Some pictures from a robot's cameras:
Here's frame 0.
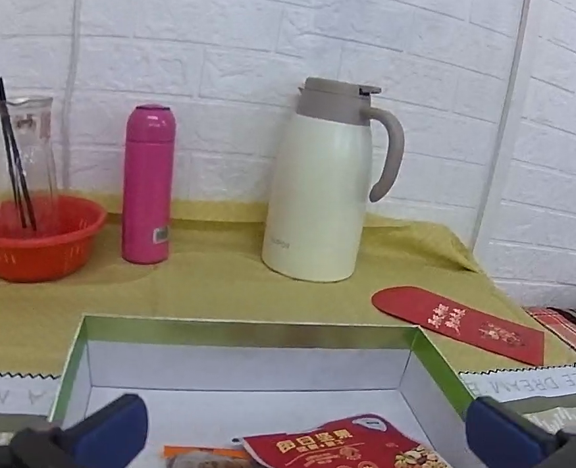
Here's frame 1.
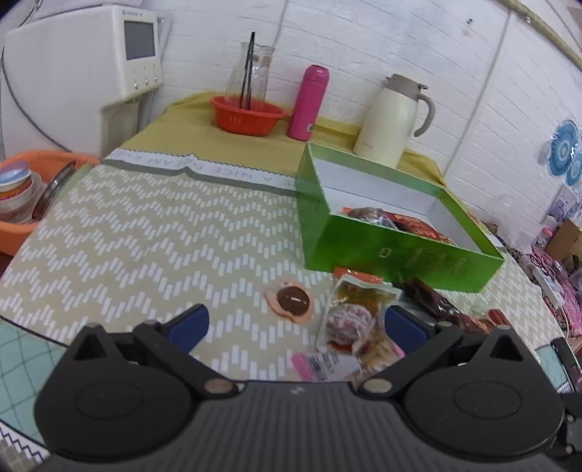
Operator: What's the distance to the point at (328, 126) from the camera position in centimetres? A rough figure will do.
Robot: 70 cm.
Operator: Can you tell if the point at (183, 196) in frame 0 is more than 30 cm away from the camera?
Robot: Yes.
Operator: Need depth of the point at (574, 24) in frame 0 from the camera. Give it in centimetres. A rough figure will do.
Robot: 70 cm.
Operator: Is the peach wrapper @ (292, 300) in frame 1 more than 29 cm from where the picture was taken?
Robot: No.
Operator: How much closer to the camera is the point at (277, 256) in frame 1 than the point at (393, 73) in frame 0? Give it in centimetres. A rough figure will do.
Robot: 41 cm.
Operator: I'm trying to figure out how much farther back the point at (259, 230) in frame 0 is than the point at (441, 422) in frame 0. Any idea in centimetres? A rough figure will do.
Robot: 37 cm.
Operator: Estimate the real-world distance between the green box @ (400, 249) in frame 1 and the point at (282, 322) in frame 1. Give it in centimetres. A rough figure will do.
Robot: 14 cm.
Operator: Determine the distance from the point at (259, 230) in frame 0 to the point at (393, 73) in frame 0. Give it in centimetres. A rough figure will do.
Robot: 30 cm.
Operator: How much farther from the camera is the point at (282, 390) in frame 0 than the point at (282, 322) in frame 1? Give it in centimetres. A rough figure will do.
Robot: 18 cm.
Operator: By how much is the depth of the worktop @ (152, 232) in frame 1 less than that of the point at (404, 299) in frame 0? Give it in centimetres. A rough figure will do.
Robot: 36 cm.
